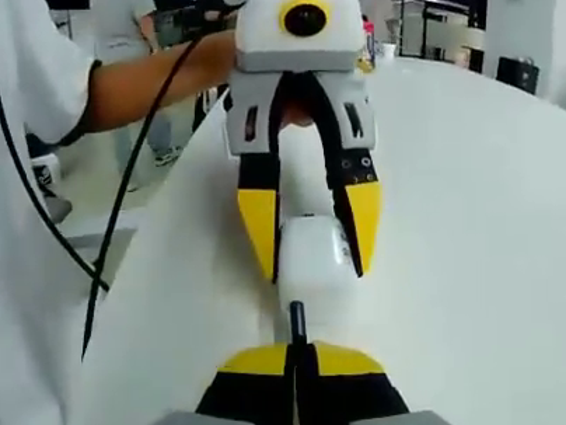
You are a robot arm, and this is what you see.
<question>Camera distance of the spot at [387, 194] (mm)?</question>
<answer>248 millimetres</answer>
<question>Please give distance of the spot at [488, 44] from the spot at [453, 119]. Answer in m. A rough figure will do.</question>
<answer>3.24 metres</answer>
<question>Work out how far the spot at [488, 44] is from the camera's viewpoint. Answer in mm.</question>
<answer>2318 millimetres</answer>
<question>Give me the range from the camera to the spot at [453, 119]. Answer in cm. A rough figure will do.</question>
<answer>44 centimetres</answer>
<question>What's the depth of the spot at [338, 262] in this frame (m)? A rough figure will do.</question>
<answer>0.14 metres</answer>
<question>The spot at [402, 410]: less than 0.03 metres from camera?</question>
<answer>no</answer>
